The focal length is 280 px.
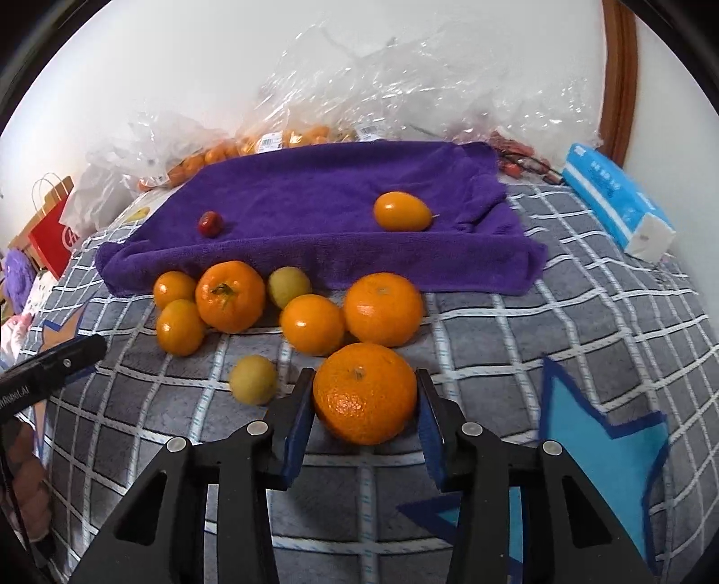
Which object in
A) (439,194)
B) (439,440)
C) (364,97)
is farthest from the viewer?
(364,97)

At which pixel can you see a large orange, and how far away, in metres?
[365,400], 0.090 metres

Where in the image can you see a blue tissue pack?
(616, 198)

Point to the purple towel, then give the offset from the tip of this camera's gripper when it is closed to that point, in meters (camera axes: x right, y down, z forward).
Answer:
(337,193), offset (-0.028, -0.148, 0.128)

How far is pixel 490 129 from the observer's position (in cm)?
29.1

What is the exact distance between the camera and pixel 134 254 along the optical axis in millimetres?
160

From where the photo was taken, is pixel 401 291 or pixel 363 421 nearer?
pixel 363 421

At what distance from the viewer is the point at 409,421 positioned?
0.314 feet

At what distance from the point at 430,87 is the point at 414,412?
0.363 m

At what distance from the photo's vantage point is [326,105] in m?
0.341

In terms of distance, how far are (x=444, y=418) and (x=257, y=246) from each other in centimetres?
13.7

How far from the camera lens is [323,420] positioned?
0.094 metres

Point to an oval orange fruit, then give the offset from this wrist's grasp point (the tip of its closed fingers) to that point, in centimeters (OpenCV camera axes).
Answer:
[401, 211], offset (2.5, -10.4, 5.9)

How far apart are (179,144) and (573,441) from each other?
549 mm

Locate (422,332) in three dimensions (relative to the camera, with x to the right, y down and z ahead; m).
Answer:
(0.032, 0.014, 0.149)

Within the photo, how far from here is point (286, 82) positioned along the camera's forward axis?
31.6cm

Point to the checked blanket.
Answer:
(517, 342)

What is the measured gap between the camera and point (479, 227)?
0.632 feet

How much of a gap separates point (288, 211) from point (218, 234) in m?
0.070

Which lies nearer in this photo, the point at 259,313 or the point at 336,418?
the point at 336,418

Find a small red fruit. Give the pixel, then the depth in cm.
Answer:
[210, 224], 21.4 cm

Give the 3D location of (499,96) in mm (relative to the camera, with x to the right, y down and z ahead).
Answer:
(230, -358, 330)

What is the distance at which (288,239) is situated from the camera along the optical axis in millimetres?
154
